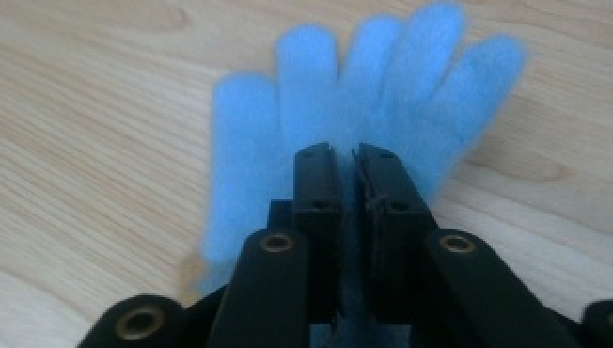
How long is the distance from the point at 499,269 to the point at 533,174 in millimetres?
66

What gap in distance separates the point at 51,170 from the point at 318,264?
9.6cm

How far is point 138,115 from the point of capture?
0.431 ft

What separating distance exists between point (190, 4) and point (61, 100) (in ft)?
0.19

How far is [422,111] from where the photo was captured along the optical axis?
11.0 cm

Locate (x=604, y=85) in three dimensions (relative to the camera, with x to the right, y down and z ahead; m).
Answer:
(0.095, -0.028, 0.130)

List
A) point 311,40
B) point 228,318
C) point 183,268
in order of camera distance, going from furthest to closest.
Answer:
point 311,40
point 183,268
point 228,318

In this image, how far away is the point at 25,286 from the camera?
11.1 centimetres

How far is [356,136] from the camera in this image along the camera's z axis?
10.7cm

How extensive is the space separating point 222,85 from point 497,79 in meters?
0.08

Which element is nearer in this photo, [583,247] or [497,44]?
[583,247]

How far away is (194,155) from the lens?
0.410 feet

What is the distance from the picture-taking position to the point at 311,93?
0.375ft

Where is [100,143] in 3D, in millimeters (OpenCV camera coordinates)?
(-65, -10, 128)

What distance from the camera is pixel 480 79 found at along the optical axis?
0.373 feet

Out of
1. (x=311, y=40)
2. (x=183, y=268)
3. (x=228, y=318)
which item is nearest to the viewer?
(x=228, y=318)

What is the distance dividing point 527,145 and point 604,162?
0.071 ft

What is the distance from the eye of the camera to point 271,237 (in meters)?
0.07

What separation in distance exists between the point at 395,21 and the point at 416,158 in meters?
0.06

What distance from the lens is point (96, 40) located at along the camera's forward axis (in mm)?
145

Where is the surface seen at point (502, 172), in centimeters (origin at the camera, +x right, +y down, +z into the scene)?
(5.7, -0.1, 11.9)

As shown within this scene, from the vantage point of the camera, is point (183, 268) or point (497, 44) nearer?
point (183, 268)

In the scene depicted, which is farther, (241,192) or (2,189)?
(2,189)
